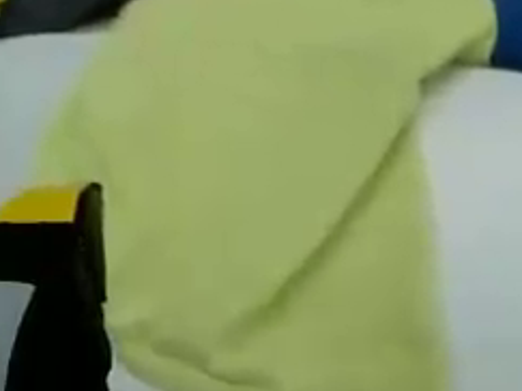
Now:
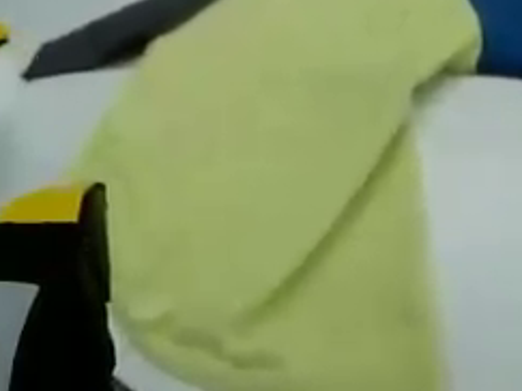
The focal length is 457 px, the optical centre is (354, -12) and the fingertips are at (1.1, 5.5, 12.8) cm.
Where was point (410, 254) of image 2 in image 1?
[415, 269]
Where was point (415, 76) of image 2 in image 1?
[423, 65]
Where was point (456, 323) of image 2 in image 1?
[462, 344]
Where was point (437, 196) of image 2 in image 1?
[444, 203]
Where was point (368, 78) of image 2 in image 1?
[367, 59]
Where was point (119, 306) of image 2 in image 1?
[110, 308]
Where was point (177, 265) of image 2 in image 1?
[161, 263]
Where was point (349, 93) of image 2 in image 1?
[346, 79]
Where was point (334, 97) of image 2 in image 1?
[330, 82]
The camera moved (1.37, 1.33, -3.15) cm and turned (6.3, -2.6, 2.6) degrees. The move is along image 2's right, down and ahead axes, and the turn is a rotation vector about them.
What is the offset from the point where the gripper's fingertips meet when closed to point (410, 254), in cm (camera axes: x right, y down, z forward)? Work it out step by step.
In image 1: (415, 269)
Lens distortion: large, but it mostly cancels out here
With the camera's turn undone = (415, 269) rotated by (-6.3, 2.6, -2.6) degrees = (457, 342)
Disparity in y = 342 − 254 = 88 px
Pixels from centre = 342 − (-12) = 354 px
Depth = (focal length × move down − pixels from centre × move ahead) / disparity = (457 × 1.33 − 354 × (-3.15)) / 88 = (607.81 − (-1115.1)) / 88 = 1722.91 / 88 = 19.6 cm
Right of the camera ≈ 2.8 cm
Down from the camera ≈ 13.1 cm
Offset = (right, down, depth) − fingertips = (2.8, 13.1, 19.6) − (1.1, 5.5, 12.8) = (1.7, 7.6, 6.8) cm
Is that point where the fingertips would close? no
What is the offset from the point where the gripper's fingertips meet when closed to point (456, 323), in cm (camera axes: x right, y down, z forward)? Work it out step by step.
In image 1: (462, 344)
Lens distortion: too large to triangulate
Estimated depth ≈ 15.9 cm
Right of the camera ≈ 4.5 cm
Down from the camera ≈ 14.9 cm
Offset = (right, down, depth) − fingertips = (4.5, 14.9, 15.9) − (1.1, 5.5, 12.8) = (3.4, 9.4, 3.1) cm
Is that point where the fingertips would close? no
